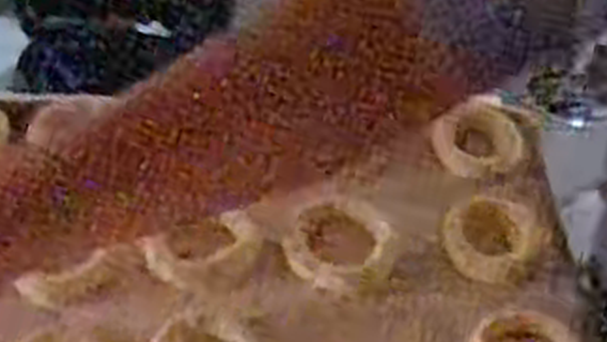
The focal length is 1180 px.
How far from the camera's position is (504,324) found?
25.26 inches

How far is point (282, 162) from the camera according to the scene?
703 millimetres

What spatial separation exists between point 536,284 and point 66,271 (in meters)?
0.257

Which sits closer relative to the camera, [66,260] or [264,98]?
[66,260]

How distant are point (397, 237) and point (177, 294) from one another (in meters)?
0.127

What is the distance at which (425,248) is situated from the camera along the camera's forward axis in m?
0.667

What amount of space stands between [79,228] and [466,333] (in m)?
0.222

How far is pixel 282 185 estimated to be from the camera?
2.279 feet

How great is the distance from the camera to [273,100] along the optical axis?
0.722 m

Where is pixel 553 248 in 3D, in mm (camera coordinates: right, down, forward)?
(142, 44, 667)

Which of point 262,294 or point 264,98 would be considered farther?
point 264,98

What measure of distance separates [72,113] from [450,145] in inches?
9.04

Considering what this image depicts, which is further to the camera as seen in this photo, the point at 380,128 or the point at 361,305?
the point at 380,128

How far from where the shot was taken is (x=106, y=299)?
0.640 m

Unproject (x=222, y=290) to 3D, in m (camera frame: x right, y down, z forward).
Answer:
(-0.043, 0.064, 0.648)

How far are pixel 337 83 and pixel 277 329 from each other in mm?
167

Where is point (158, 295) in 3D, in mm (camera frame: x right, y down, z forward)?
(-77, 67, 644)

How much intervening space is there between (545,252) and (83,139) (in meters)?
0.279

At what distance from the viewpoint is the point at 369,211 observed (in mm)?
683

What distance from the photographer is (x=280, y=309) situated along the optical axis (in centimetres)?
64.2

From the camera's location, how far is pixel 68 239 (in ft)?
2.183
